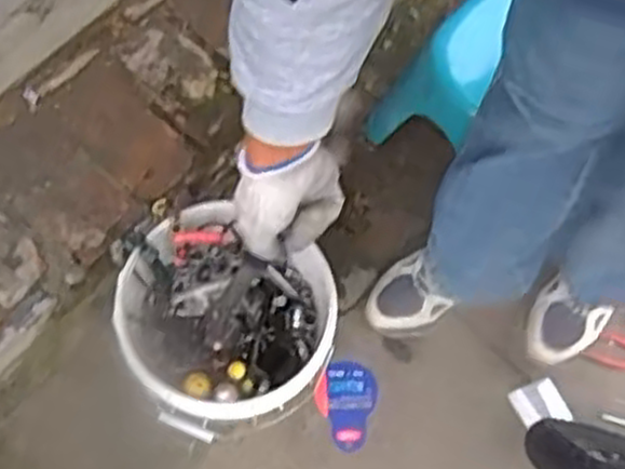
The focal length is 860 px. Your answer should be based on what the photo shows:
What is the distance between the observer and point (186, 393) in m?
1.026

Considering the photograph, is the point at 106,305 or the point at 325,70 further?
the point at 106,305

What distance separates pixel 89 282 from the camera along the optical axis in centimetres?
124.9

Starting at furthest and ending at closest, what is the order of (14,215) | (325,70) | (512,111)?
(14,215), (512,111), (325,70)

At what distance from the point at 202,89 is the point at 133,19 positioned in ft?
0.534

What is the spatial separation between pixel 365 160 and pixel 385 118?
8.0 centimetres

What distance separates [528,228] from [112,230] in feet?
1.902

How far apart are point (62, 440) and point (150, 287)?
0.278 metres

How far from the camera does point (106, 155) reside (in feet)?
4.151

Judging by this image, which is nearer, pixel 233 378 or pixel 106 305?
pixel 233 378

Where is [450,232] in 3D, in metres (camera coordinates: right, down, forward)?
(0.193, -0.002, 1.206)

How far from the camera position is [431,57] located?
1.262 meters

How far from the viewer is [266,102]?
649 mm

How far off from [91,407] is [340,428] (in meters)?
0.367

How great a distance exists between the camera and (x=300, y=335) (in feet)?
3.658

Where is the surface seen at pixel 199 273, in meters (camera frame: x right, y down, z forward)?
(-0.166, 0.058, 1.256)

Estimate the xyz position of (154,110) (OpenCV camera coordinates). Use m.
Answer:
(-0.240, -0.188, 1.300)

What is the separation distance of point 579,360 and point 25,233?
0.833 metres

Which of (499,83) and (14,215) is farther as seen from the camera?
(14,215)

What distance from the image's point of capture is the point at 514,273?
122.0cm

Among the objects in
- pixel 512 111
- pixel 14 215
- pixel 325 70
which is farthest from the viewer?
pixel 14 215

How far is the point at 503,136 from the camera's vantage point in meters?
1.036

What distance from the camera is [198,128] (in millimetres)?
1292
